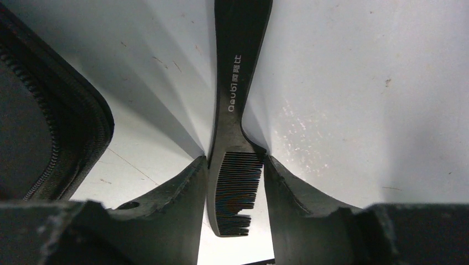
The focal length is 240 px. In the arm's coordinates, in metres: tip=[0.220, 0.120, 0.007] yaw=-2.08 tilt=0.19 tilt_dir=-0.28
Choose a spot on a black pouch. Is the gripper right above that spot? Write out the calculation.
Black pouch: at (57, 121)
Where the gripper would land: (235, 160)
Gap right in the picture ≈ -0.053 m
Gap up in the picture ≈ 0.064 m
Picture right, in the arm's axes = (cos(yaw), sin(yaw)) = (cos(-2.08), sin(-2.08)) = (-0.487, -0.873)
Picture up, in the arm's axes = (-sin(yaw), cos(yaw)) = (0.873, -0.487)
Move = gap right × picture right + gap up × picture up = -0.053 × (-0.487, -0.873) + 0.064 × (0.873, -0.487) = (0.082, 0.015) m
Goal = tip + move = (0.220, 0.120) + (0.082, 0.015) = (0.302, 0.135) m
Distance to move = √(0.082² + 0.015²) = 0.083 m
Lined up (within 0.02 m)? 0.083 ≥ 0.02, so no
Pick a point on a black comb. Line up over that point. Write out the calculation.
Black comb: at (241, 15)
Where the gripper would land: (235, 160)
Gap right in the picture ≈ 0.003 m
Gap up in the picture ≈ 0.085 m
Picture right, in the arm's axes = (cos(yaw), sin(yaw)) = (cos(-2.08), sin(-2.08)) = (-0.487, -0.873)
Picture up, in the arm's axes = (-sin(yaw), cos(yaw)) = (0.873, -0.487)
Move = gap right × picture right + gap up × picture up = 0.003 × (-0.487, -0.873) + 0.085 × (0.873, -0.487) = (0.073, -0.044) m
Goal = tip + move = (0.220, 0.120) + (0.073, -0.044) = (0.293, 0.076) m
Distance to move = √(0.073² + (-0.044)²) = 0.085 m
Lined up before moving (within 0.02 m)? 0.085 ≥ 0.02, so no
